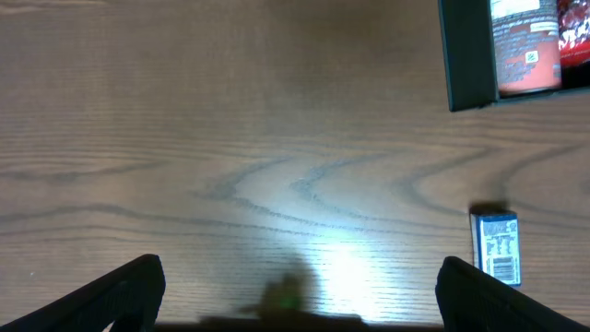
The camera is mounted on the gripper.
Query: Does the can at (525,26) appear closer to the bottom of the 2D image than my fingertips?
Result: No.
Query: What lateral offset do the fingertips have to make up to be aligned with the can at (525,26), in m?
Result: Right by 0.185 m.
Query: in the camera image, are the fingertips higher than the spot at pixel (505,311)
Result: Yes.
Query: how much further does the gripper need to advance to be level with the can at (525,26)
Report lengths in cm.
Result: 19.4 cm.
